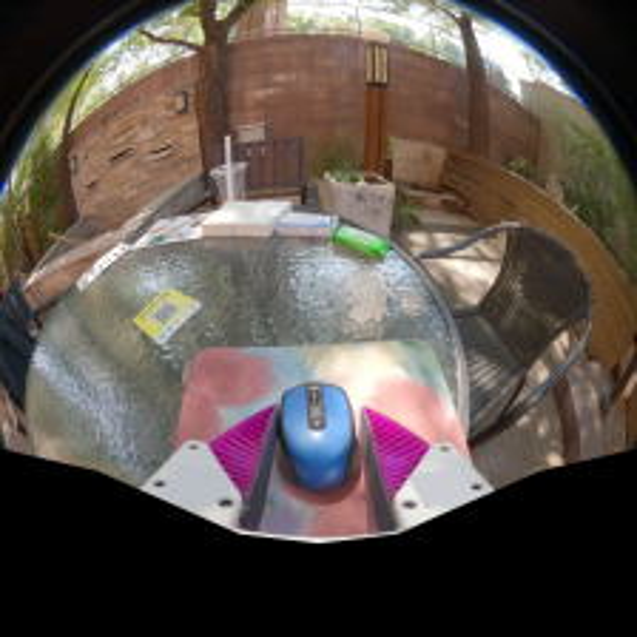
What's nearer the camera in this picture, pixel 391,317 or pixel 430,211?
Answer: Pixel 391,317
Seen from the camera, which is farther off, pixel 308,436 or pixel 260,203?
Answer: Pixel 260,203
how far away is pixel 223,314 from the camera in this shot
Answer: ~287 mm
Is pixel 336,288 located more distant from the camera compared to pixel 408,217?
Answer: No
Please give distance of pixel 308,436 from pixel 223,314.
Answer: ~192 mm
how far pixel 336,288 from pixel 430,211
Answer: ~2795 mm
